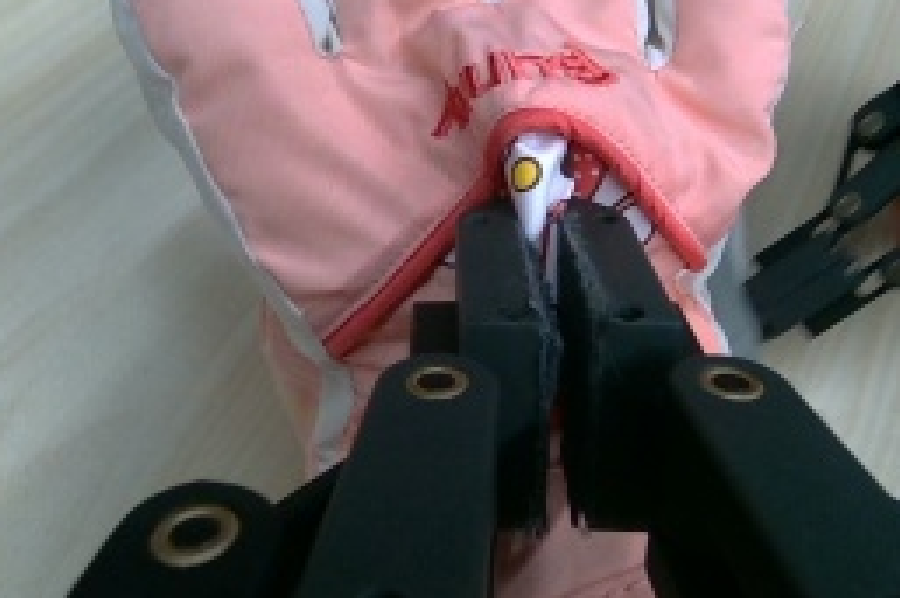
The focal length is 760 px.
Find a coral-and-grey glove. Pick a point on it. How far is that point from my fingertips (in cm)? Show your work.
Where the fingertips would meet: at (534, 264), depth ≈ 11.4 cm
Coral-and-grey glove: at (516, 43), depth ≈ 10.7 cm
Forward = object depth - fingertip depth = 10.7 - 11.4 = -0.7 cm
Right of the fingertips ≈ -0.3 cm
Down from the fingertips ≈ -3.1 cm
Distance = √(forward² + right² + down²) = √((-0.7)² + (-0.3)² + (-3.1)²) = 3.2 cm
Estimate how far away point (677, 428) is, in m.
0.069
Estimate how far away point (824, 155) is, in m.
0.281
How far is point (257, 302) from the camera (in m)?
0.197
